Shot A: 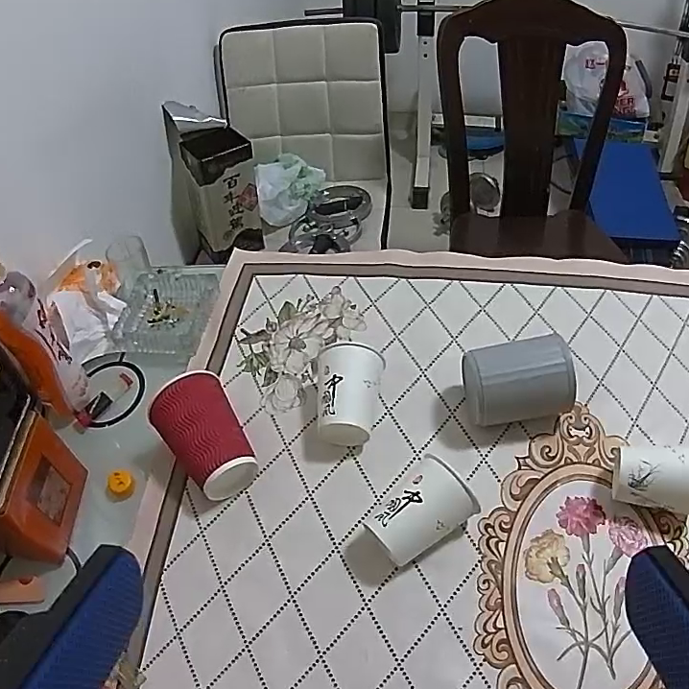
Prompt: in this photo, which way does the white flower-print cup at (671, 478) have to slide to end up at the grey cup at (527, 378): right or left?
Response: left

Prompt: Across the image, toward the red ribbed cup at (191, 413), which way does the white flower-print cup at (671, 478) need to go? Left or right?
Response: left

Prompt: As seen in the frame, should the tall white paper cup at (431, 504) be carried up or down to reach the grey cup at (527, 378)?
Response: up

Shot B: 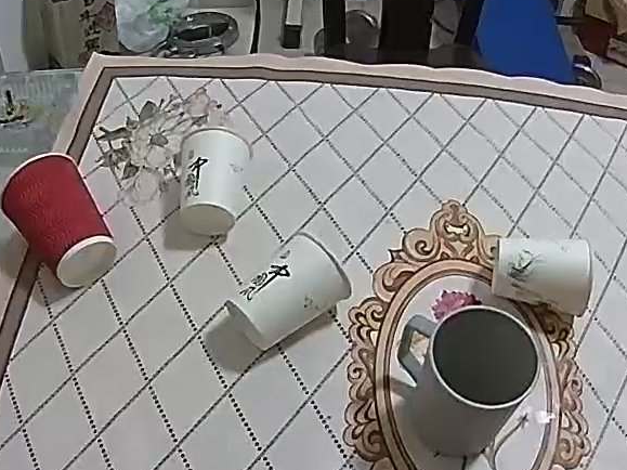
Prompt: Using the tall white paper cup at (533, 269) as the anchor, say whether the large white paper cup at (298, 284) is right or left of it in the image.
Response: left

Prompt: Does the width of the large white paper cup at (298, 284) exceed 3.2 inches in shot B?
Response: Nope

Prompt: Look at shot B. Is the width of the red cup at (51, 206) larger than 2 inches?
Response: Yep

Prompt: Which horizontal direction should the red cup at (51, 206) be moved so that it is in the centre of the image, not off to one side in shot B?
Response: right

